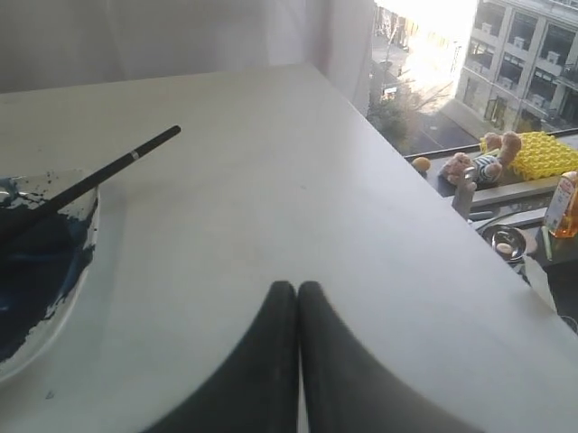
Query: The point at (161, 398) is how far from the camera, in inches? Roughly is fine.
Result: 10 in
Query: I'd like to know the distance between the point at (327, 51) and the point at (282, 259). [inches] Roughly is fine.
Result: 23 in
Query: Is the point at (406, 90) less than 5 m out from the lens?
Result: yes
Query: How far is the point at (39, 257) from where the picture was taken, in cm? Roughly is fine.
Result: 36 cm
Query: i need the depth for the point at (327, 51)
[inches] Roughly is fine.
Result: 33 in
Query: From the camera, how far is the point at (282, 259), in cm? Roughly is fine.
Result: 36 cm
